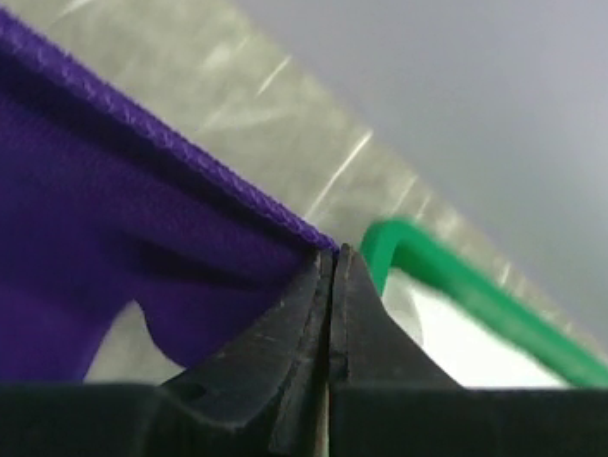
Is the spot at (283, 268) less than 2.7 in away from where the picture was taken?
No.
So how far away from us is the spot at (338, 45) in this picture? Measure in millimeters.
Approx. 336 mm.
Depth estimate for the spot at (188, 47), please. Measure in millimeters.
Approx. 311 mm.
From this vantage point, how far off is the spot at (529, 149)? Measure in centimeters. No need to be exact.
Approx. 36 cm.
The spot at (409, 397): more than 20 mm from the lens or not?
Yes.
